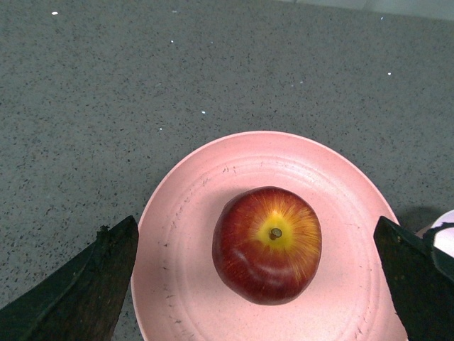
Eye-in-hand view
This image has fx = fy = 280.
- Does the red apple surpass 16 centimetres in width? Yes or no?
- No.
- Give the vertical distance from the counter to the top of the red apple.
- Its top is 7.9 centimetres up.
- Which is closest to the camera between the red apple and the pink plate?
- The red apple sits closer.
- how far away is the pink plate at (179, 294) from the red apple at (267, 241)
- Approximately 9.2 centimetres.
